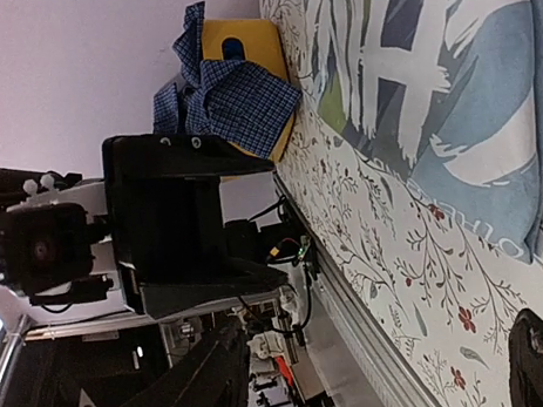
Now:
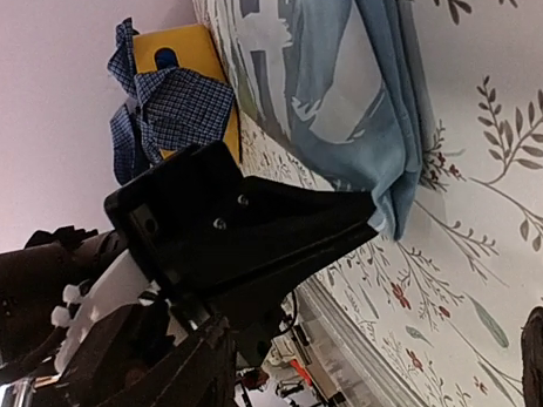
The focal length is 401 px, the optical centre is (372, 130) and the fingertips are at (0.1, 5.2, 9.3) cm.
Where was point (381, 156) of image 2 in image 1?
[517, 205]
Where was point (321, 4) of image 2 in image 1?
[504, 75]
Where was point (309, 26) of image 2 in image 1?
[478, 85]
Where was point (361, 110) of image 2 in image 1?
[513, 166]
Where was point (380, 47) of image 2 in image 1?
[541, 120]
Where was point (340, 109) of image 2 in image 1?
[488, 159]
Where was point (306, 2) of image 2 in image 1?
[484, 67]
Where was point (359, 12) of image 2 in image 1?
[533, 89]
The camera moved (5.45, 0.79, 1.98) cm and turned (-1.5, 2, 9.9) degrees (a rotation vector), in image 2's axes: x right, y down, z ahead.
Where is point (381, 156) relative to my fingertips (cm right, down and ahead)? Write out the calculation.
In image 1: (517, 205)
Lens distortion: too large to triangulate
Depth: about 13.6 cm
Right of the camera = (x - centre x) * depth / focal length = (381 - 372) * 13.6 / 401 = 0.3 cm
Down from the camera = (y - centre y) * depth / focal length = (156 - 130) * 13.6 / 401 = 0.9 cm
Offset = (right, down, depth) - fingertips = (0.3, 0.9, 13.6) - (0.1, 5.2, 9.3) = (0.2, -4.3, 4.3) cm
Between the fingers? no
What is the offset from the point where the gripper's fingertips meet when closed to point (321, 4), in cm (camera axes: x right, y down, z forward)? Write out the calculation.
In image 1: (504, 75)
Lens distortion: small
Without the rotation = (504, 75) rotated by (1.5, -2, -9.9) degrees = (477, 44)
Shift in x = 477 - 321 = 156 px
Pixels from centre = 477 - 372 = 105 px
Depth = (focal length * move right - pixels from centre * move ahead) / shift = (401 * 5.45 - 105 * 1.98) / 156 = (2185.45 - 207.9) / 156 = 1977.55 / 156 = 12.7 cm
Right of the camera: about -1.7 cm
Down from the camera: about -4.2 cm
Offset = (right, down, depth) - fingertips = (-1.7, -4.2, 12.7) - (0.1, 5.2, 9.3) = (-1.8, -9.4, 3.4) cm
Between the fingers? no
